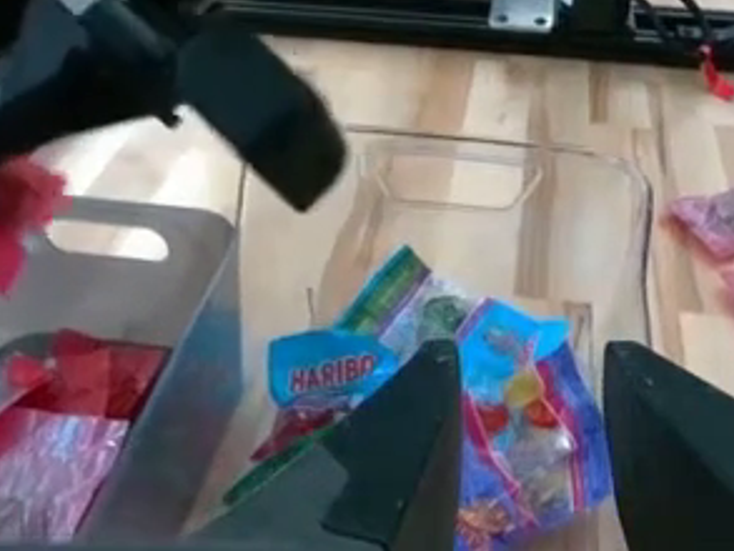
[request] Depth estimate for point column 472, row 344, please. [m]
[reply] 0.352 meters
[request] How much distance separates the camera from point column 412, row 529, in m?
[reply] 0.067 meters
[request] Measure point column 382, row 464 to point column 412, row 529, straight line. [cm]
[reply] 0.7 centimeters
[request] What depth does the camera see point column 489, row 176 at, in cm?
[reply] 50.6 centimeters
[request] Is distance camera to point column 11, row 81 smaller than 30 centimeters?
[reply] yep
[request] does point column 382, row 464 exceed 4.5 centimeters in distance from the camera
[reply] yep
